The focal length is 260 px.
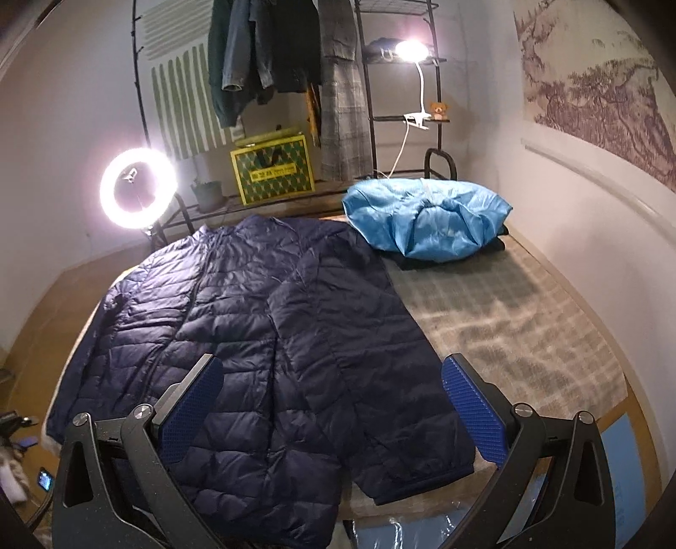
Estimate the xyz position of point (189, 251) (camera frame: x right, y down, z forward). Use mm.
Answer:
(-380, -74, 609)

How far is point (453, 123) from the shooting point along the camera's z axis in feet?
4.180

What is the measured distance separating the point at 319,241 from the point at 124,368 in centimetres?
44.0

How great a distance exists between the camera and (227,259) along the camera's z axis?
1.753ft

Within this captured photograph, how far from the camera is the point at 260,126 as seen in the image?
1.047m

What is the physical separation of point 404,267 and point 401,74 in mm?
1228

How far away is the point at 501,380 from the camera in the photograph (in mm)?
263

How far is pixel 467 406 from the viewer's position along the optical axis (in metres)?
0.082

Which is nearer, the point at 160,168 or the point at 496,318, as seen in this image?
the point at 496,318

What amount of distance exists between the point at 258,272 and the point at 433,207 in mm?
366

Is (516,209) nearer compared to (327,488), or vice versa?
(327,488)

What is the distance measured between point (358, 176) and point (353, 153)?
10.3cm

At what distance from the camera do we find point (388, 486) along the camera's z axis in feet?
0.595

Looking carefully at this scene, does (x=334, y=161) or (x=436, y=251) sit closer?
(x=436, y=251)

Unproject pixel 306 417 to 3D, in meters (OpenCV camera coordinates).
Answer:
(-0.028, 0.150, 0.252)

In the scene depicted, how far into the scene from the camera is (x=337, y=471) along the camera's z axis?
0.200m

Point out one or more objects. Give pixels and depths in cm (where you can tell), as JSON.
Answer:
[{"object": "checked cover", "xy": [507, 321], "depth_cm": 33.9}, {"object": "light blue jacket", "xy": [426, 220], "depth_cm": 44.4}, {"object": "clothes rack", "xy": [365, 77], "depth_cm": 85.5}, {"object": "yellow-green box", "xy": [274, 169], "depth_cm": 100.6}, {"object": "ring light", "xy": [137, 188]}, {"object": "large navy quilted puffer jacket", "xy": [262, 337], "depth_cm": 35.5}]

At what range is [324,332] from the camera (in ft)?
1.133
